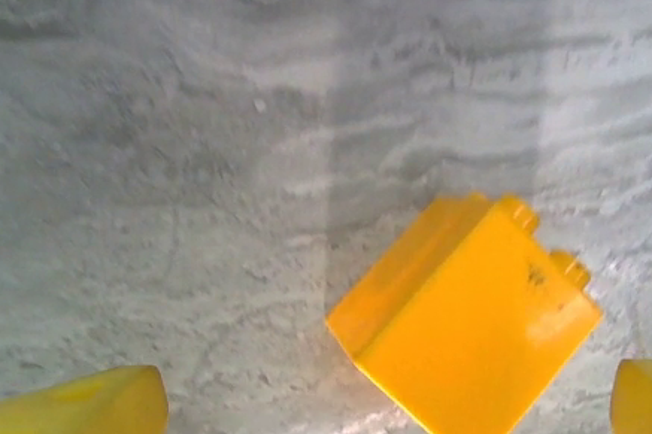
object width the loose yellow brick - 4.2 cm
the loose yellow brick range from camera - 10.4 cm
